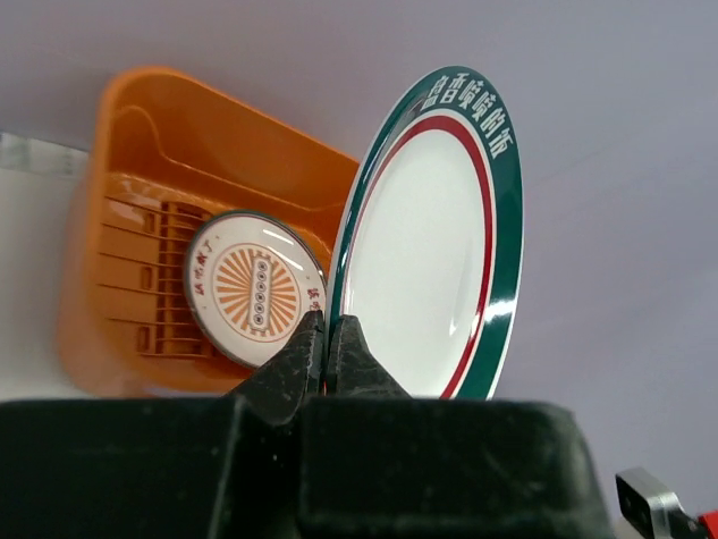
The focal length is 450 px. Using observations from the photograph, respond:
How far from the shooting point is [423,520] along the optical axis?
0.096 feet

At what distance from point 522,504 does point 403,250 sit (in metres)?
0.17

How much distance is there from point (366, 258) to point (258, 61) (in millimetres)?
319

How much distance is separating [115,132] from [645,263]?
73.4cm

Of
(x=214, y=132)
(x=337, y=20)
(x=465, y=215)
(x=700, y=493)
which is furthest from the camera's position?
(x=700, y=493)

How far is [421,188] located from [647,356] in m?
0.65

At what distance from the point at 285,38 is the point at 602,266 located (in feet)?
1.99

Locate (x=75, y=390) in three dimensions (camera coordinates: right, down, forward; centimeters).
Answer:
(-24.7, 10.6, 37.8)

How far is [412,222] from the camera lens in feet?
0.67

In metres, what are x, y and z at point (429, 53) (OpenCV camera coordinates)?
(0.073, -0.222, 0.461)

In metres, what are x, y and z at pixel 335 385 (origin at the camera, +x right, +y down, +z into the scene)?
(-0.005, 0.023, 0.087)

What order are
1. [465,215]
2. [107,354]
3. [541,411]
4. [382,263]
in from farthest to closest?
1. [107,354]
2. [465,215]
3. [382,263]
4. [541,411]

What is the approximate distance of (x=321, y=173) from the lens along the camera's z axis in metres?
0.54

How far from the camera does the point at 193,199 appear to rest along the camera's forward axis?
1.683 ft

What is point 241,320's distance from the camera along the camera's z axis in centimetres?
47.8

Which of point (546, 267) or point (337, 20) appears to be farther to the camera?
point (546, 267)

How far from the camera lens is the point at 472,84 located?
7.81 inches

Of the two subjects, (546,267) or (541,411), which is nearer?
(541,411)

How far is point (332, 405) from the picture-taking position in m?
0.04

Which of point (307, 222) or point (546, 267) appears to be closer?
point (307, 222)

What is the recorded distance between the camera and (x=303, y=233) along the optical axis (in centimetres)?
62.4

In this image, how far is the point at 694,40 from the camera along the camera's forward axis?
1.780 feet

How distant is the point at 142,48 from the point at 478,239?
327 mm
